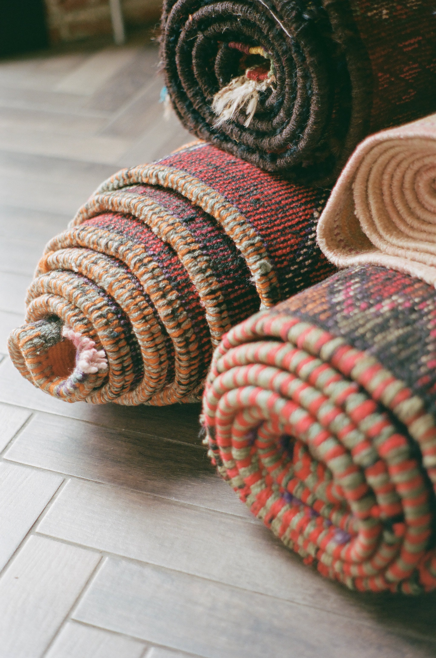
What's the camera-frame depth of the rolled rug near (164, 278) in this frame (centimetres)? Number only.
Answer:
80.4
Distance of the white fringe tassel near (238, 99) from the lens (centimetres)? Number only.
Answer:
84.3
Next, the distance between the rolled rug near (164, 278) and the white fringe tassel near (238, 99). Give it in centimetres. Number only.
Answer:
18.5
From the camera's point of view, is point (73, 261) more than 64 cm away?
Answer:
Yes.
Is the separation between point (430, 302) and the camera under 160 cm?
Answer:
Yes.
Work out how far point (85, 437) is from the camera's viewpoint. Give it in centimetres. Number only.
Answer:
88.0
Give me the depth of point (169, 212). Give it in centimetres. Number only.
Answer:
82.9
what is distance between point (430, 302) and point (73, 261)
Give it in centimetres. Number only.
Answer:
33.1
